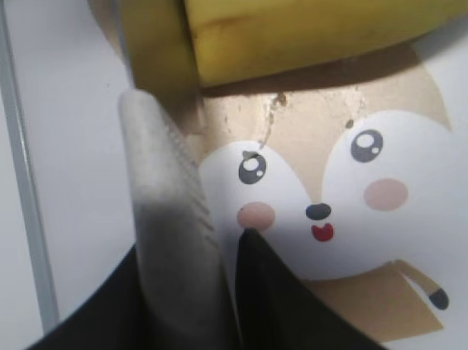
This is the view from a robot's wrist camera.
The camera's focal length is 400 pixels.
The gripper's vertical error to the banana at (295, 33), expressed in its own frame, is 6 cm up.
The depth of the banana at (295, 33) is 11 cm.
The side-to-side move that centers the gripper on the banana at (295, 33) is 3 cm right.
